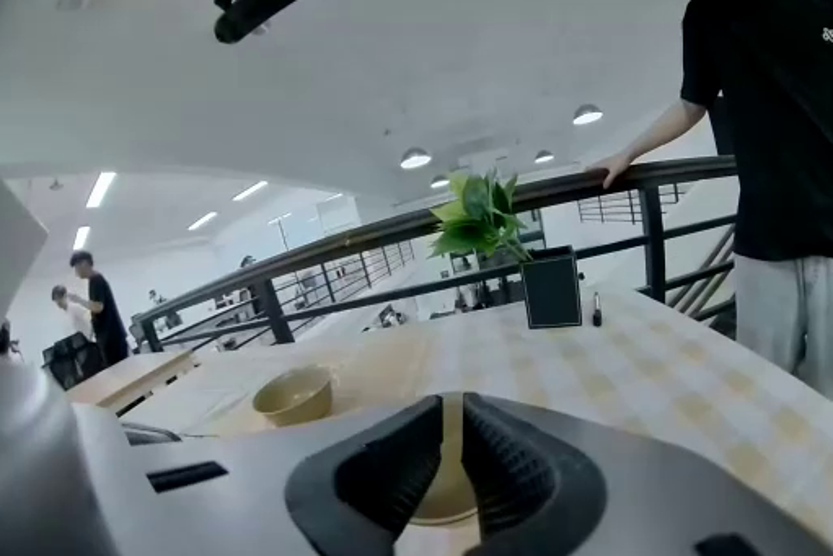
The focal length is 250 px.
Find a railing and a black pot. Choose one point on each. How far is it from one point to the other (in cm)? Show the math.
Railing: pixel (654, 181), depth ≈ 60.0 cm
Black pot: pixel (551, 289), depth ≈ 36.3 cm
Offset in the image plane ≈ 56.5 cm
Depth offset = 60.0 − 36.3 = 23.7 cm
Distance = √(offset in the image plane² + depth offset²) = √(56.5² + 23.7²) = 61.3 cm
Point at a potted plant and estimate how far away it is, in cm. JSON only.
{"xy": [483, 220], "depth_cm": 34.5}
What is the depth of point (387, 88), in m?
3.11
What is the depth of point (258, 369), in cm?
46.8
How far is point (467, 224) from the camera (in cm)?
34.6
